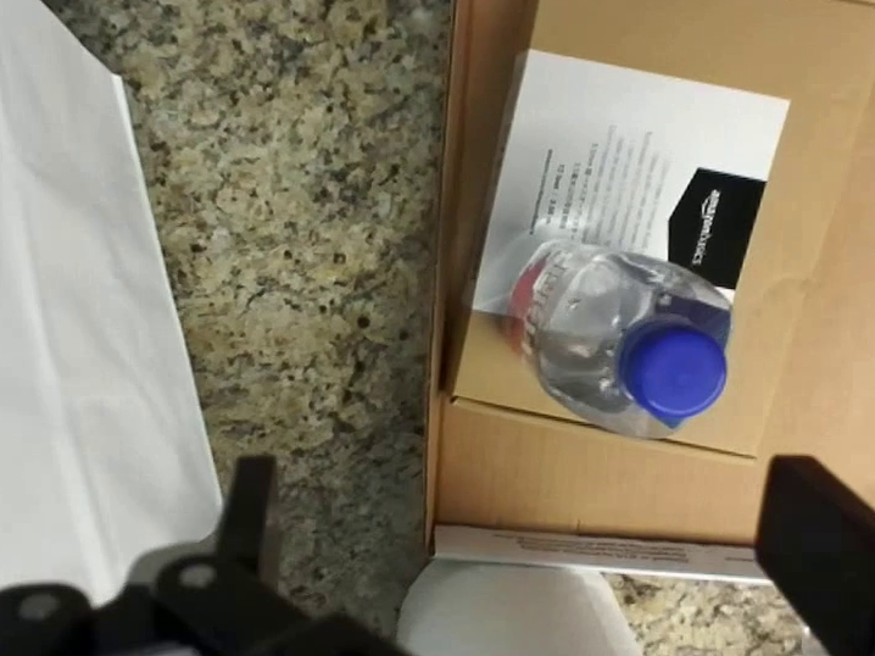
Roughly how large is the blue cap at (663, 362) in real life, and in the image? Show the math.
True size ≈ 3.3 cm
Opposite edges: (627, 336), (715, 399)
Size in the image = √((715 - 627)² + (399 - 336)²) = 108 px
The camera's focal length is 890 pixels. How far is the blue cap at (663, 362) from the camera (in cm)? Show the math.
Distance = focal length · true size / size in the image = 890 · 3.3 / 108 = 27.2 cm
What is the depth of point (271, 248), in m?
0.481
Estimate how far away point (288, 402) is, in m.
0.500
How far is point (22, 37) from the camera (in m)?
0.328
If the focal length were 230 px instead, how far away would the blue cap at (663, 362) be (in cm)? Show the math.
Distance = focal length · true size / size in the image = 230 · 3.3 / 108 = 7.0 cm
